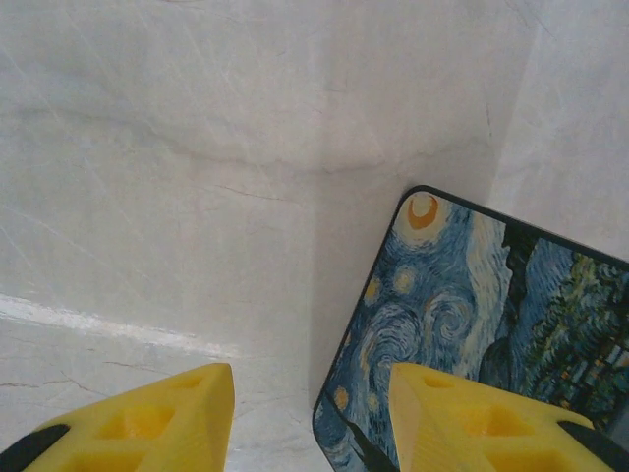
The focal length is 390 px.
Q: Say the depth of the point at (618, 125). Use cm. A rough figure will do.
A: 29
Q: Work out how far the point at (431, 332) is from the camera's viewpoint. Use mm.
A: 185
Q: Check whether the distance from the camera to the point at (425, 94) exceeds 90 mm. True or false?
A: true
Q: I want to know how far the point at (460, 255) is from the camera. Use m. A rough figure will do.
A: 0.18
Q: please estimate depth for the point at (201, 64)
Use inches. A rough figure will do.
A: 6
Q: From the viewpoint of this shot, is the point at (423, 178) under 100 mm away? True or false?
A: false
